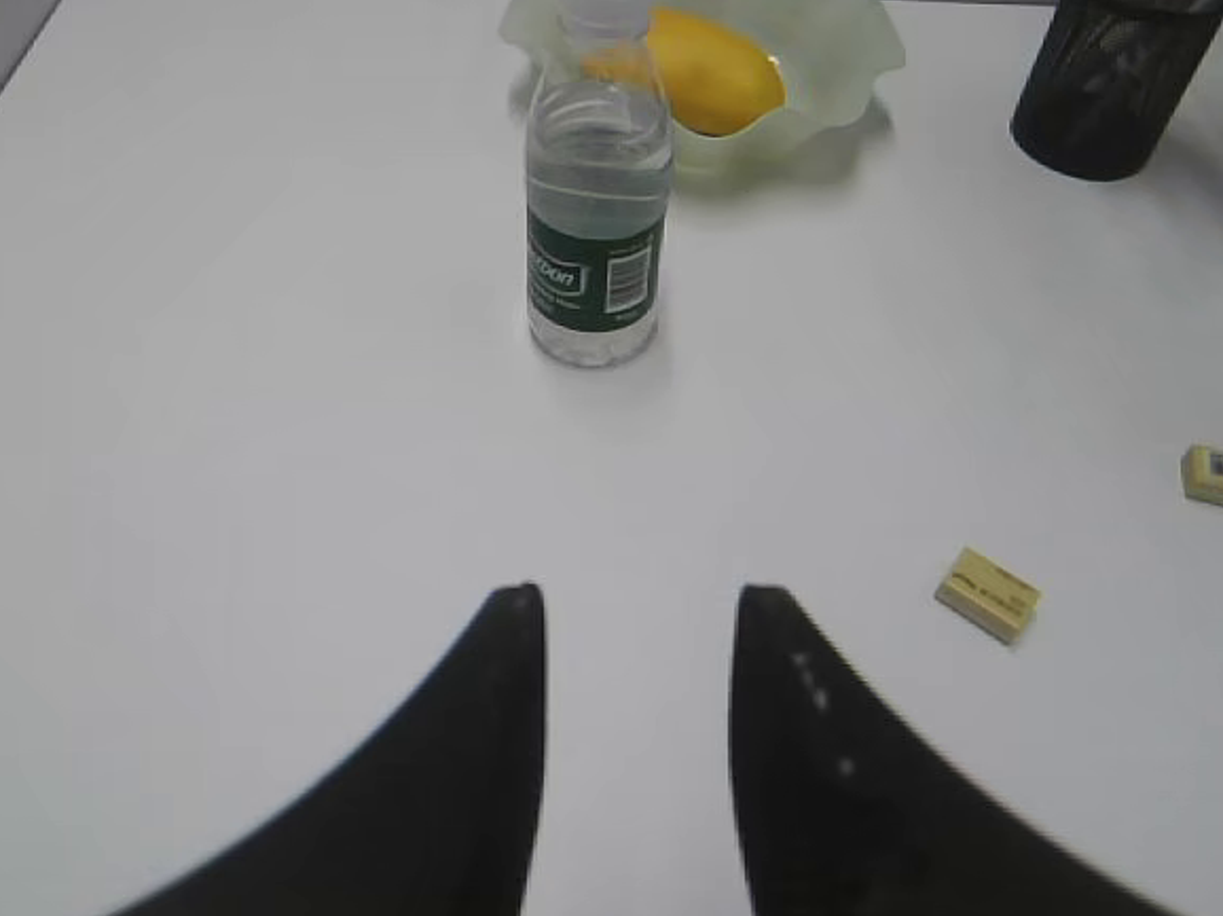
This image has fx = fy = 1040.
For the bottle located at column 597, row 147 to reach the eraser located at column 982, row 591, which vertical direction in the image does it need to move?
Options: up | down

down

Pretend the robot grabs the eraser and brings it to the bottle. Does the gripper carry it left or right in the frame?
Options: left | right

left

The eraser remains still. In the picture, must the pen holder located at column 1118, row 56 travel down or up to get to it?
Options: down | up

down

